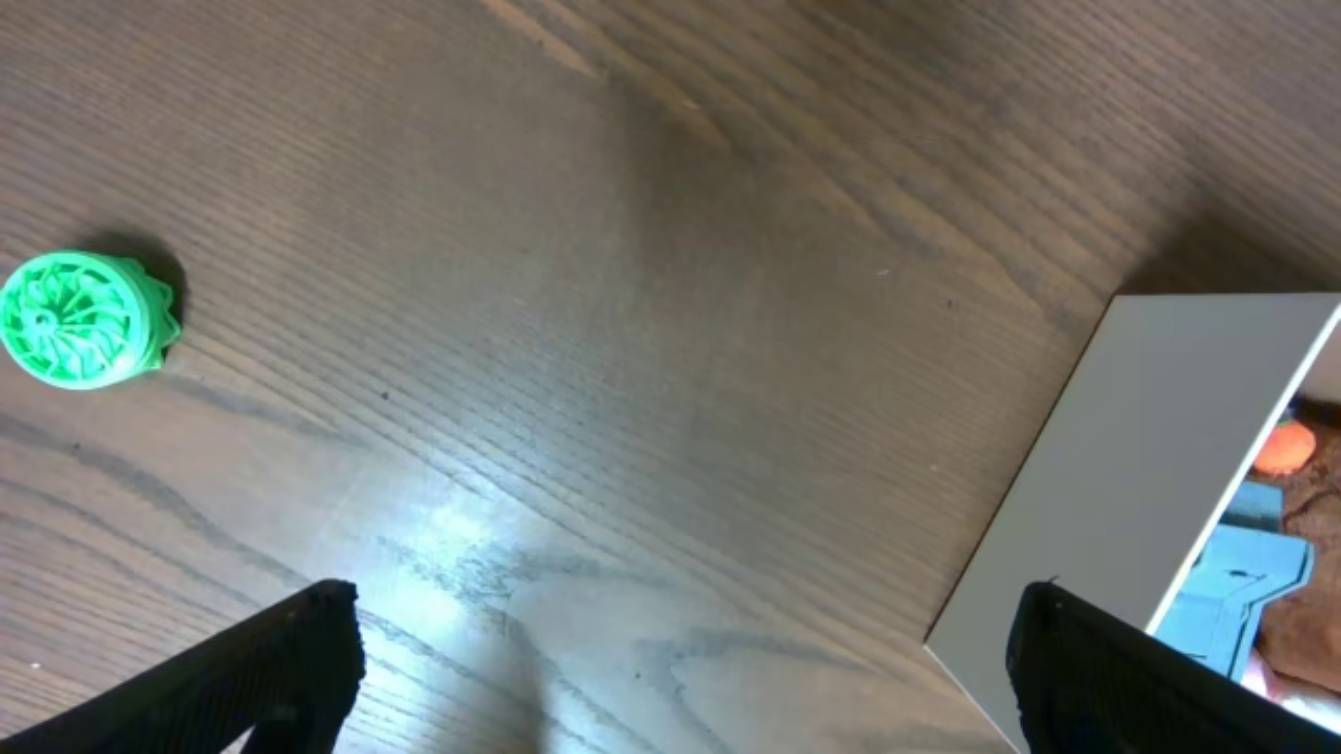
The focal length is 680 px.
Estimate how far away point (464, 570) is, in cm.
30.0
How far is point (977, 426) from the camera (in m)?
0.311
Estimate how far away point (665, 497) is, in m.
0.303
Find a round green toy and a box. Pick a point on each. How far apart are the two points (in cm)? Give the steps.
Round green toy: pixel (91, 325), depth ≈ 25.1 cm
Box: pixel (1199, 363), depth ≈ 24.7 cm
Offset in the image plane ≈ 41.0 cm
Depth offset = 25.1 - 24.7 = 0.4 cm
Distance = sqrt(offset in the image plane^2 + depth offset^2) = sqrt(41.0^2 + 0.4^2) = 41.0 cm
